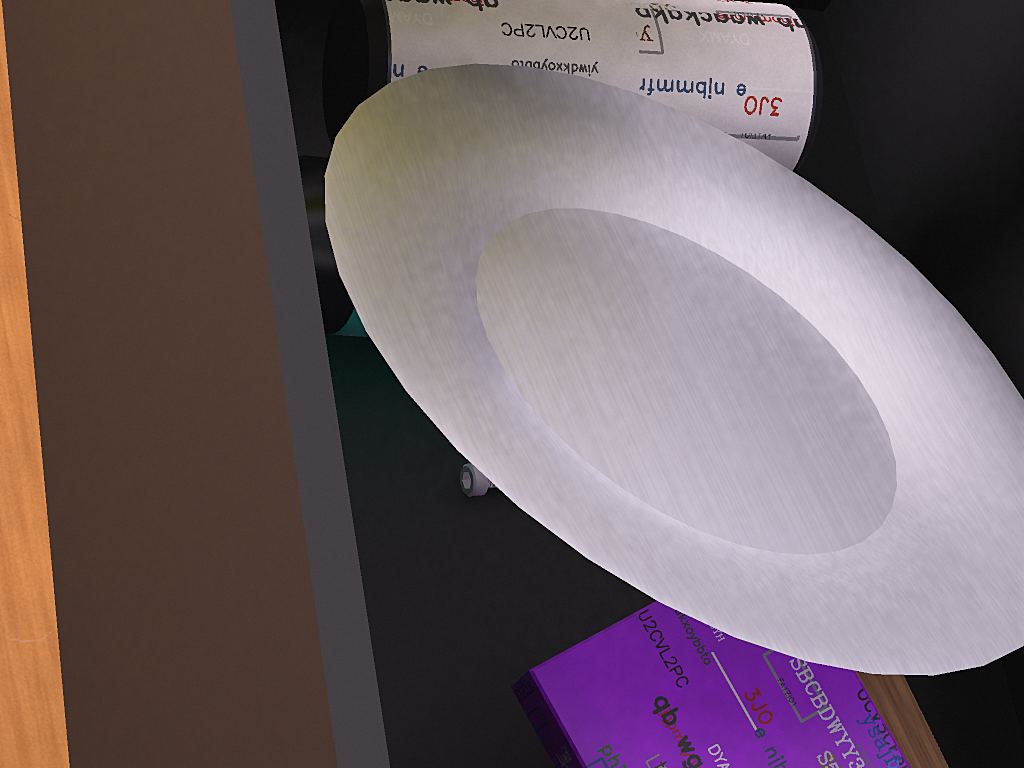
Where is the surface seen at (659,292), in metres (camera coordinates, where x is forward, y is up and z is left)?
(0.676, 0.023, -0.038)

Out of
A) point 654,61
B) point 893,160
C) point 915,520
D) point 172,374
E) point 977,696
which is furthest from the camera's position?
point 893,160

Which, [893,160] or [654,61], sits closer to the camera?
[654,61]

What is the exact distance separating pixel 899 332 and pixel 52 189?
230 millimetres

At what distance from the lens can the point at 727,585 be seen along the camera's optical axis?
1.918ft

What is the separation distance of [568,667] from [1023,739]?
201 millimetres

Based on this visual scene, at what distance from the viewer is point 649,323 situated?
66.3cm

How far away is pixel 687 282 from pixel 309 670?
20.8 cm

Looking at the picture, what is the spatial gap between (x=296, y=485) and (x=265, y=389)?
0.029 metres

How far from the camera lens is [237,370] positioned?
1.856ft

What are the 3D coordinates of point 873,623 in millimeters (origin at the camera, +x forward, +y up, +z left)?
(600, -54, -82)

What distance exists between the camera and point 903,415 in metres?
0.686

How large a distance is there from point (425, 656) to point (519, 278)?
0.124 metres

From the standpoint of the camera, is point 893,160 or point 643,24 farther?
point 893,160

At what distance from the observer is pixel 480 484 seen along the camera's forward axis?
74.6cm

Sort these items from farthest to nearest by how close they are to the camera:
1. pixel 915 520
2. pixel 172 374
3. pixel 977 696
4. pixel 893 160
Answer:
1. pixel 893 160
2. pixel 977 696
3. pixel 915 520
4. pixel 172 374

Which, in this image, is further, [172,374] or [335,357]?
[335,357]

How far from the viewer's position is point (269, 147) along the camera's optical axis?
56.9 centimetres

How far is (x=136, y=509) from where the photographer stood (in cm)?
62.6

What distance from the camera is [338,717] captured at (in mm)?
504

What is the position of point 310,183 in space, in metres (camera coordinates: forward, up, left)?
(0.725, 0.055, 0.055)

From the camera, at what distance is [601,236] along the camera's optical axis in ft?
2.240

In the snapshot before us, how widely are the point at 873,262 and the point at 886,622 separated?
5.91 inches
